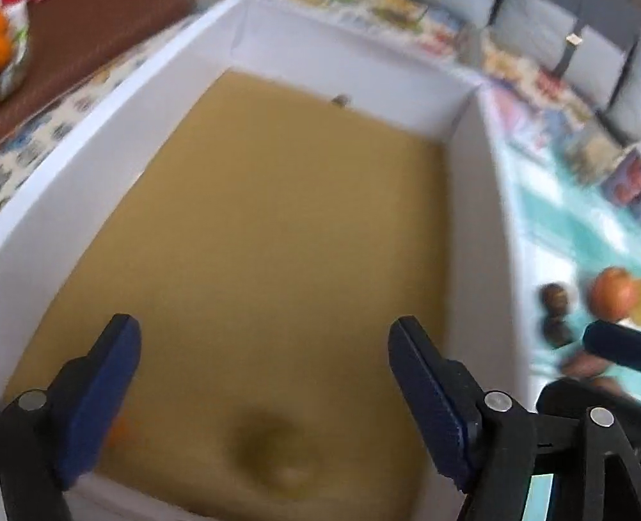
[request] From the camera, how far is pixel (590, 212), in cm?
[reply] 52.5
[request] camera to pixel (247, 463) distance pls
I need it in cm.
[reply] 22.4
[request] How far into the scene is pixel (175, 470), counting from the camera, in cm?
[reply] 20.7
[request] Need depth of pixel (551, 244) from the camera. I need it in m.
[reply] 0.442
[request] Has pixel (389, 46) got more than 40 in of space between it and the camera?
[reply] No.
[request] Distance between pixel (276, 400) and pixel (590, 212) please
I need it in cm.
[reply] 56.1
